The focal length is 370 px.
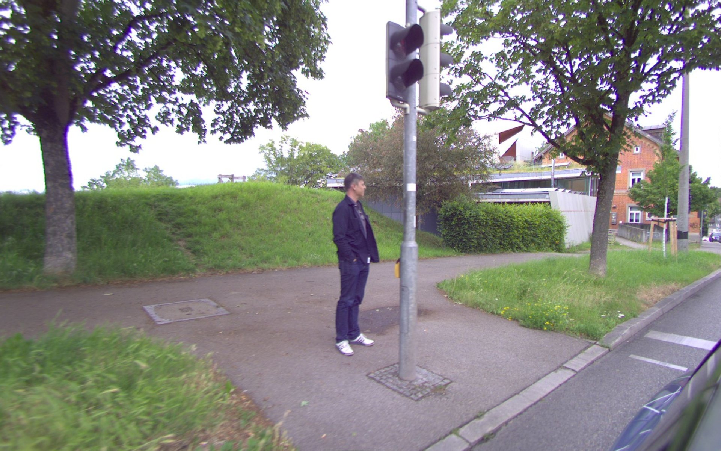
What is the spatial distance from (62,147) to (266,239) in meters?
4.82

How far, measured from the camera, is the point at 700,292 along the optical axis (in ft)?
26.5

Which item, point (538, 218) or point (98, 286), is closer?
point (98, 286)

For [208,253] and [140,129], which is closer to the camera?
[208,253]

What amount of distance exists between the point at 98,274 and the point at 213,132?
4948 millimetres

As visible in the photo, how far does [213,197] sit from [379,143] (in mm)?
7714

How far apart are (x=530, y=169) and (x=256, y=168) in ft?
125

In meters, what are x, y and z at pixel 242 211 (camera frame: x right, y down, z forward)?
(-3.41, -0.29, 11.27)

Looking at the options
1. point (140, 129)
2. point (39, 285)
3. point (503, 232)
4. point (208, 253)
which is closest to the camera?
point (39, 285)

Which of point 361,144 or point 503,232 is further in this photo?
point 361,144

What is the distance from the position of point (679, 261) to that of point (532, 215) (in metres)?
5.47

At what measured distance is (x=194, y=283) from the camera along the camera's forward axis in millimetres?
6539

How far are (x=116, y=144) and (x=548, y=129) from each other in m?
11.3

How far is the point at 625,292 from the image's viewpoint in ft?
22.9

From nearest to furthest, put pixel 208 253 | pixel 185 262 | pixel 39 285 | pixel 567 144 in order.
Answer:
pixel 39 285, pixel 185 262, pixel 208 253, pixel 567 144

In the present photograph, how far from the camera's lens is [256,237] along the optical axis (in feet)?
33.3

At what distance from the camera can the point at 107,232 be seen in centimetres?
837

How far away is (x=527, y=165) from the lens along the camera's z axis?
32.6 m

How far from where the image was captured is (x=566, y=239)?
19.8 meters

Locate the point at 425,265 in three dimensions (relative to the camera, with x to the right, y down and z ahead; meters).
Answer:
(1.86, 1.13, 9.90)

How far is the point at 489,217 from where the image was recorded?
1452 cm

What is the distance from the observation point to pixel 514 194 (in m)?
21.6

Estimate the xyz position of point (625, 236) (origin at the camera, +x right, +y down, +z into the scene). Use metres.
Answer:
(20.93, 1.16, 28.92)
